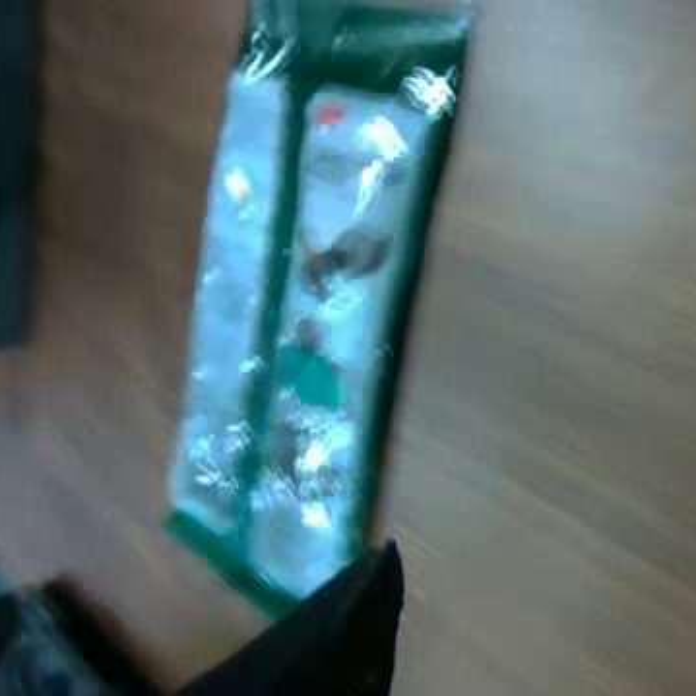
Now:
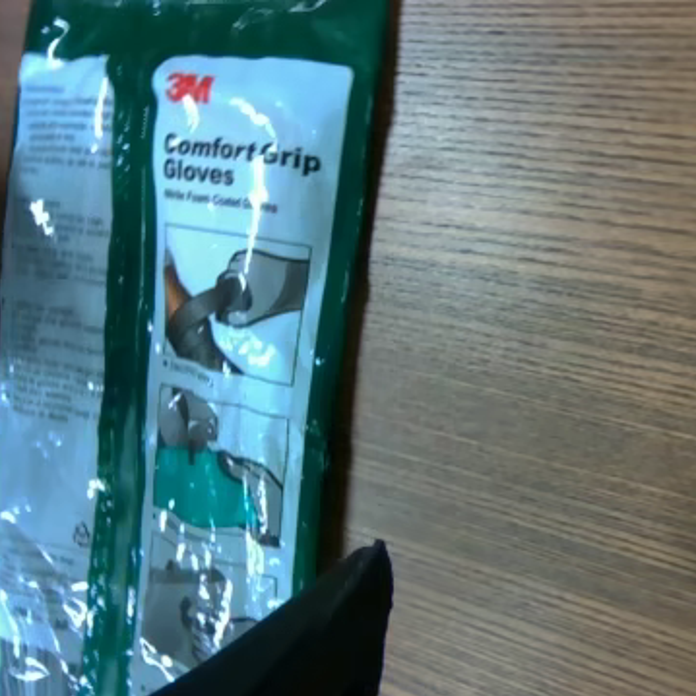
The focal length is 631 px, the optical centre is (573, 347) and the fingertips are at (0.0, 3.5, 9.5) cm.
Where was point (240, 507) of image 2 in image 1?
[332, 393]
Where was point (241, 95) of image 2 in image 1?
[358, 127]
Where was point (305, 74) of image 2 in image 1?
[396, 117]
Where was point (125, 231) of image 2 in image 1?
[280, 203]
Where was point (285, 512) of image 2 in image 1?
[358, 402]
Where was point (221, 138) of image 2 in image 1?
[342, 155]
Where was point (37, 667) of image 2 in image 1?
[208, 474]
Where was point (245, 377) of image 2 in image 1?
[342, 311]
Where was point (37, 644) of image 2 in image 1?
[206, 459]
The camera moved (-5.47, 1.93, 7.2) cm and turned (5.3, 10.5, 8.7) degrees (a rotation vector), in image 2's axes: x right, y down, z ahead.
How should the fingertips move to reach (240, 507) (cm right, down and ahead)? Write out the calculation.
Match in image 1: (332, 393)
Lens distortion: small
With the camera's turn undone = (332, 393) rotated by (-5.3, -10.5, -8.7) degrees = (199, 509)
Parallax in x = 199 - 240 = -41 px
Pixels from centre = 199 - 573 = -374 px
Depth = (focal length * move right - pixels from centre * move ahead) / parallax = (631 * (-5.47) - (-374) * 7.2) / (-41) = (-3451.57 - (-2692.8)) / (-41) = -758.77 / (-41) = 18.5 cm
Right of the camera = (x - centre x) * depth / focal length = (240 - 573) * 18.5 / 631 = -9.8 cm
Down from the camera = (y - centre y) * depth / focal length = (507 - 347) * 18.5 / 631 = 4.7 cm
Offset = (right, down, depth) - fingertips = (-9.8, 4.7, 18.5) - (0.0, 3.5, 9.5) = (-9.8, 1.2, 9.0) cm
Between the fingers? no
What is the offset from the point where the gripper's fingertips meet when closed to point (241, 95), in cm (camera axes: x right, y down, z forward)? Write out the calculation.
Match in image 1: (358, 127)
Lens distortion: small
With the camera's turn undone = (358, 127) rotated by (-5.3, -10.5, -8.7) degrees = (197, 220)
Parallax in y = 220 - 95 = 125 px
Pixels from centre = 220 - 347 = -127 px
Depth = (focal length * move down - pixels from centre * move ahead) / parallax = (631 * 1.93 - (-127) * 7.2) / 125 = (1217.83 - (-914.4)) / 125 = 2132.23 / 125 = 17.1 cm
Right of the camera: about -9.2 cm
Down from the camera: about -6.8 cm
Offset = (right, down, depth) - fingertips = (-9.2, -6.8, 17.1) - (0.0, 3.5, 9.5) = (-9.2, -10.3, 7.6) cm
Between the fingers? no
